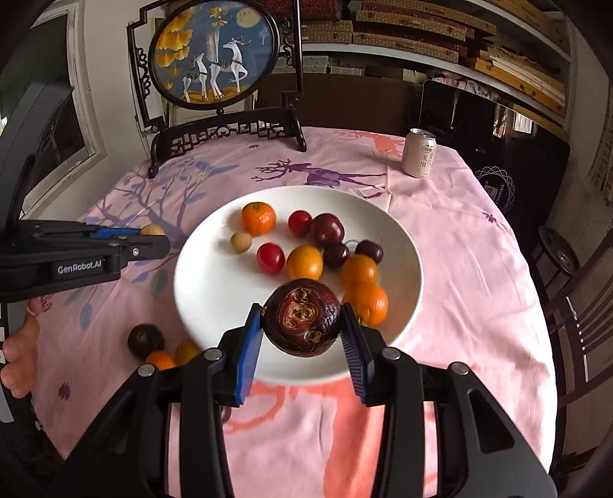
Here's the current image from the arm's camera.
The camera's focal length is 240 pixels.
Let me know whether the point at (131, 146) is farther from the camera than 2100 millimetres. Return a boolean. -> false
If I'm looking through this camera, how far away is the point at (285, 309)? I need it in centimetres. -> ~10.9 centimetres
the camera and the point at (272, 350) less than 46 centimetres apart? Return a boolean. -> true
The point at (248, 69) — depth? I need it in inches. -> ~16.2 inches
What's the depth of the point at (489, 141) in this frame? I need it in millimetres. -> ~777 millimetres
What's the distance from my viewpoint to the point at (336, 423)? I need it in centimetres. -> ~14.9 centimetres
